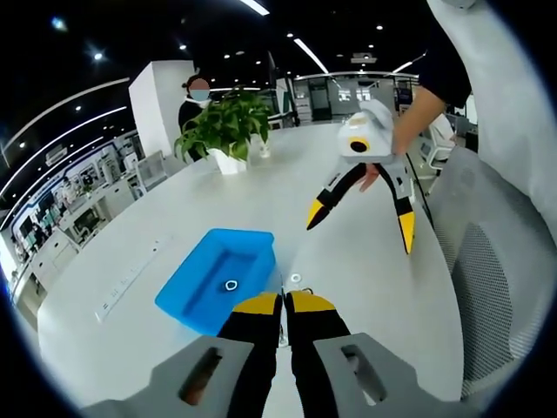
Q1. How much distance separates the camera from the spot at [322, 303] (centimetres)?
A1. 8.6 cm.

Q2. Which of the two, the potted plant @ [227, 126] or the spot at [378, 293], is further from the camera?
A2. The potted plant @ [227, 126].

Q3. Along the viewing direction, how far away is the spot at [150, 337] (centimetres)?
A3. 17.2 cm.

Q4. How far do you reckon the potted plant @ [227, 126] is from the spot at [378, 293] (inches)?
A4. 23.8 in.

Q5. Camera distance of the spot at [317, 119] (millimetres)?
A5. 5289 mm.

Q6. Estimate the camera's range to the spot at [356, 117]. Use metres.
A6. 0.209 m.

